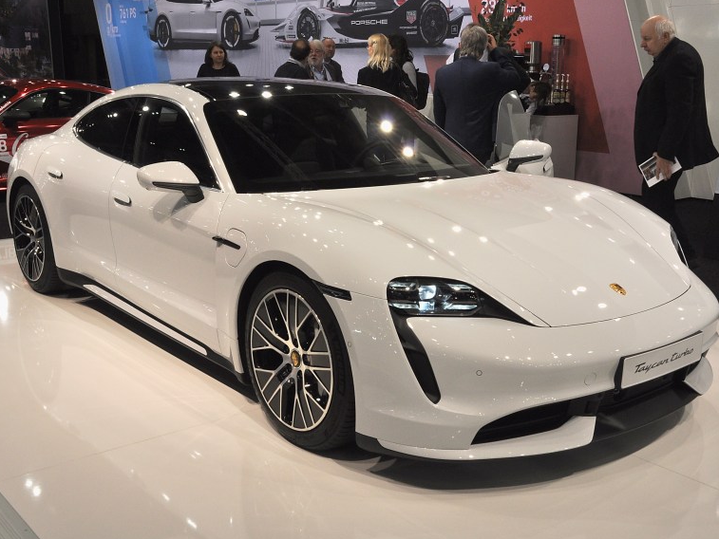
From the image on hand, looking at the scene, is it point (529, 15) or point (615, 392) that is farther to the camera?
point (529, 15)

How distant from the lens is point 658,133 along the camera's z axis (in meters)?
5.55

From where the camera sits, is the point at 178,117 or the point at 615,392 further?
the point at 178,117

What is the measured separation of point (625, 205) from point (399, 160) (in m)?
0.96

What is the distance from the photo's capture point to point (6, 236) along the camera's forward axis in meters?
6.54

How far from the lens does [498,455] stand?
2.41 m

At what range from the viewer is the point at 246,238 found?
2.91 m

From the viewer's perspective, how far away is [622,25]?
26.9 feet

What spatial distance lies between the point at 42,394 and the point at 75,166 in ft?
4.11

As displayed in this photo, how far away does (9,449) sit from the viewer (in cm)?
293

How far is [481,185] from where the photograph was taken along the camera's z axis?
11.1 ft

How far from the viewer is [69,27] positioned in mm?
17151

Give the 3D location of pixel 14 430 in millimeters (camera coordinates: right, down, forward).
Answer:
(-1294, 604, 3083)

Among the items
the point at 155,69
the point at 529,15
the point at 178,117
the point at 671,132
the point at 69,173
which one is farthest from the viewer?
the point at 155,69

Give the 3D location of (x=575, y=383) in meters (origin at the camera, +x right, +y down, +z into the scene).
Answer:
(0.64, 0.34, 2.41)

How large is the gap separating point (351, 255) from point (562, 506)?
1.02 m

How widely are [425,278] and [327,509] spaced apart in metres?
0.77

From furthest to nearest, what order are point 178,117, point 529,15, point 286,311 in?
1. point 529,15
2. point 178,117
3. point 286,311

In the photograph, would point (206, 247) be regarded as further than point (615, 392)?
Yes

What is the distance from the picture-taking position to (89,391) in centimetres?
344

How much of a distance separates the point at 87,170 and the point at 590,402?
8.83 ft

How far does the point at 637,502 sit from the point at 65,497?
1.81 metres

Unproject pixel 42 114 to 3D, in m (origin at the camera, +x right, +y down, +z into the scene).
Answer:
(-3.18, -1.56, 8.20)
